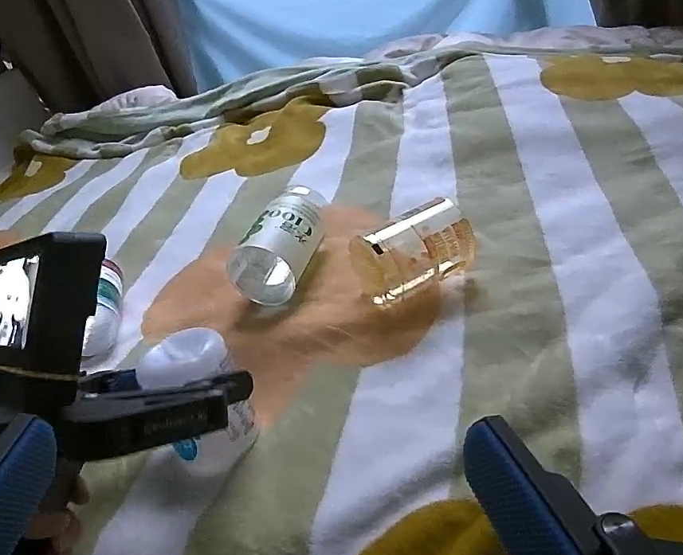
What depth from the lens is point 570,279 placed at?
334 mm

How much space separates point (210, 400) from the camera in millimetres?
225

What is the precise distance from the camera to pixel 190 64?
46.20 inches

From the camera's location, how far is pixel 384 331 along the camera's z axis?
13.58 inches

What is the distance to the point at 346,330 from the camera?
0.356 m

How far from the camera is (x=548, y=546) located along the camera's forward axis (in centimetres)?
7.6

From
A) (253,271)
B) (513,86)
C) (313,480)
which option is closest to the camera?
(313,480)

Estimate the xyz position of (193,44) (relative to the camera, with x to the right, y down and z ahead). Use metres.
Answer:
(-0.384, -0.644, 1.189)

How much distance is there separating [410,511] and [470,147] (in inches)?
15.99

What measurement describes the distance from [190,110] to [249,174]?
33.3 centimetres

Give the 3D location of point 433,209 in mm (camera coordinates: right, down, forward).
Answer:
(70, -51, 362)

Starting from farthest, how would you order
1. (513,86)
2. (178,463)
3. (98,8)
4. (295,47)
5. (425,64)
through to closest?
(295,47) → (98,8) → (425,64) → (513,86) → (178,463)

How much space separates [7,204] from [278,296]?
0.650 m

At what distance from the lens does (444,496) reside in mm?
228

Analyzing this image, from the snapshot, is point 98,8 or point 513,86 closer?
point 513,86

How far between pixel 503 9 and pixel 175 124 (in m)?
0.848

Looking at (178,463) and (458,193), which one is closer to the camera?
(178,463)

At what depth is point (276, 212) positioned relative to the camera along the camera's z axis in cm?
42.3

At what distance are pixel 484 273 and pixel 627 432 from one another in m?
0.172

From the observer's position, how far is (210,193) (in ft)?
2.034

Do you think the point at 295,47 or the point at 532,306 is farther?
the point at 295,47

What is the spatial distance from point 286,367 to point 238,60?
111.6 cm

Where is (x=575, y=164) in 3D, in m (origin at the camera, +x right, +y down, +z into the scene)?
(0.237, -0.110, 0.441)
